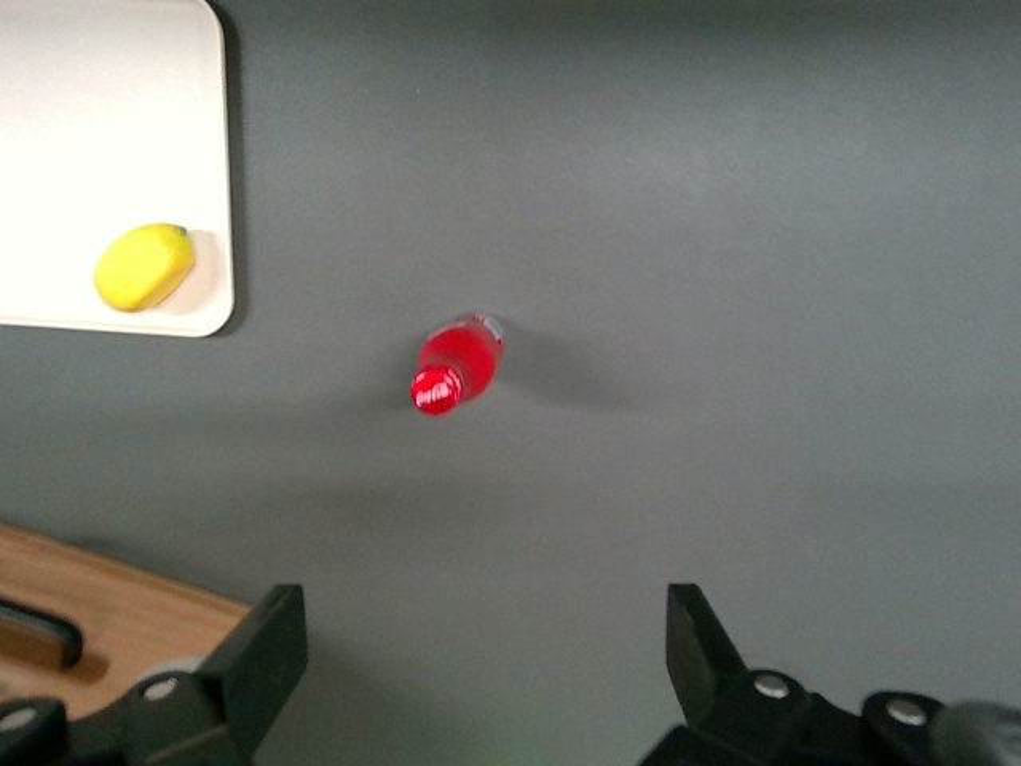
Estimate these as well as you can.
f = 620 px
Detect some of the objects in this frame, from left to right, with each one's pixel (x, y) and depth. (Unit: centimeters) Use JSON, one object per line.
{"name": "white tray", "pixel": [114, 112], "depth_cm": 48.5}
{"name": "yellow mango", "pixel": [147, 262], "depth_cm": 46.6}
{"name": "red bottle", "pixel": [455, 364], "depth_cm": 35.7}

